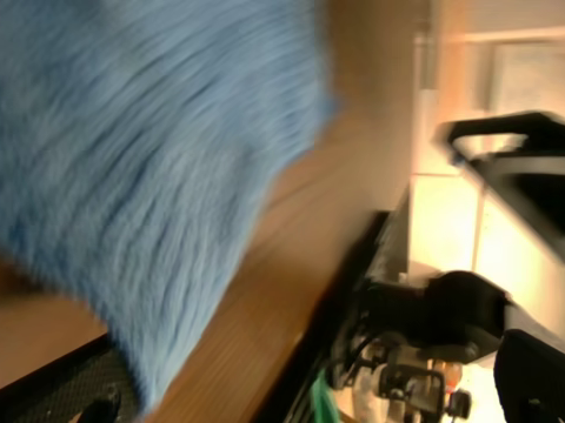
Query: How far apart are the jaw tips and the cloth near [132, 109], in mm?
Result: 116 mm
